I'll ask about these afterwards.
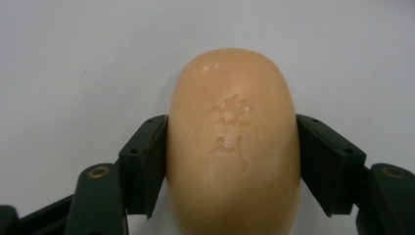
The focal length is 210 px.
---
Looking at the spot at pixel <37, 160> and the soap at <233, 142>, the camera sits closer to the soap at <233, 142>.
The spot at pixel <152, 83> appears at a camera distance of 127mm.
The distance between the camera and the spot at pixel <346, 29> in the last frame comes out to 133mm.
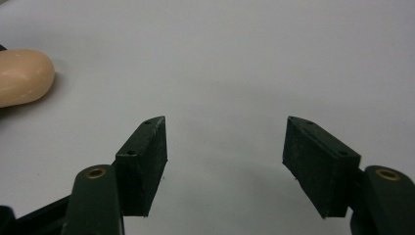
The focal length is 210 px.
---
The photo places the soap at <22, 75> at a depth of 156mm.
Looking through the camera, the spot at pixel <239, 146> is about 134mm away.
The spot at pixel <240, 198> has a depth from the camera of 116mm.
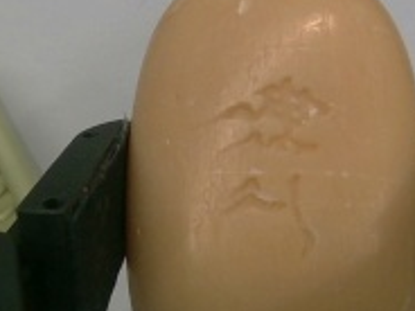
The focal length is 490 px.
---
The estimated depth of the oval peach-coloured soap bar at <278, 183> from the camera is 77mm.
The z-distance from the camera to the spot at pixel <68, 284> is 69mm.
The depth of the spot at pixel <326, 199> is 76mm.
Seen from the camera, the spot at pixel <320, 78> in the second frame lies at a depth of 164mm.
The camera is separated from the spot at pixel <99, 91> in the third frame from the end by 127mm.
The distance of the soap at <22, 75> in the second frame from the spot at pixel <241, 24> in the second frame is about 191mm.
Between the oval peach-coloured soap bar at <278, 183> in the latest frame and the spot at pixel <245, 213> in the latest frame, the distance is 7mm.
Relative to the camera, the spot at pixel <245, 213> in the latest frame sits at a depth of 76mm.
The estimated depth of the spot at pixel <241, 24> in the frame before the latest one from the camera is 215mm.
